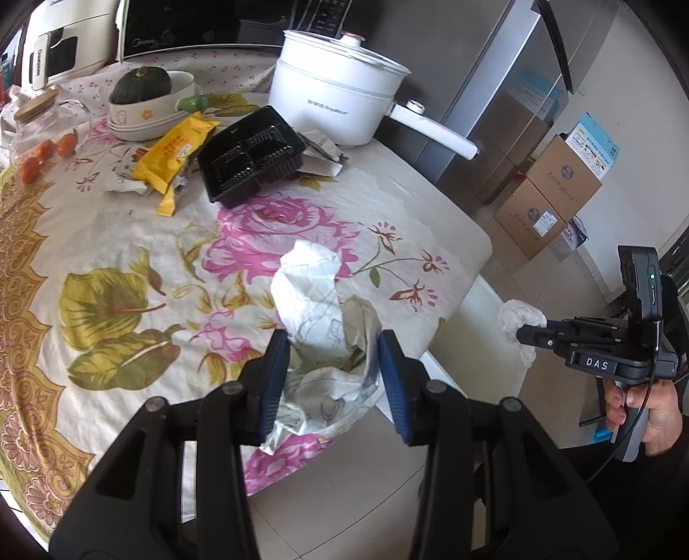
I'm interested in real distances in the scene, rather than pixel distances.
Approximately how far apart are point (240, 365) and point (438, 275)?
251mm

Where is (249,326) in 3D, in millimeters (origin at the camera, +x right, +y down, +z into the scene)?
(-70, 46, 212)

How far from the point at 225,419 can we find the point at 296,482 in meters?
0.466

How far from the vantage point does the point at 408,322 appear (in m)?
0.258

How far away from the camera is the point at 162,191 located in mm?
239

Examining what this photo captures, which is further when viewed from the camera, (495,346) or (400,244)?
(495,346)

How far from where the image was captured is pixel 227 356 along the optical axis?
0.629ft

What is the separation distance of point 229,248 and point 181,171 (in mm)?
113

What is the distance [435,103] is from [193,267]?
0.593 m

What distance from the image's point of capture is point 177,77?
0.986 ft

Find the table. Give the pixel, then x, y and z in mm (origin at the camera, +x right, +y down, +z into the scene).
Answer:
(129, 241), at (-207, -30, 211)

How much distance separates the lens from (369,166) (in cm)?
42.5

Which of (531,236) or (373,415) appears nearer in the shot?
(373,415)

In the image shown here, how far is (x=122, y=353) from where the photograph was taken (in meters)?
0.156

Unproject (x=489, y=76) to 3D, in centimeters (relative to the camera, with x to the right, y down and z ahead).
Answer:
(32.1, -40.0, 35.8)

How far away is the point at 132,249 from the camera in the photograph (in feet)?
0.685

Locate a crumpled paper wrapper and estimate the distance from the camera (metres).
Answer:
(321,310), 0.129 metres

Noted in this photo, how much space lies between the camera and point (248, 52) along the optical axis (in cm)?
39.8

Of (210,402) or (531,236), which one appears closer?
(210,402)
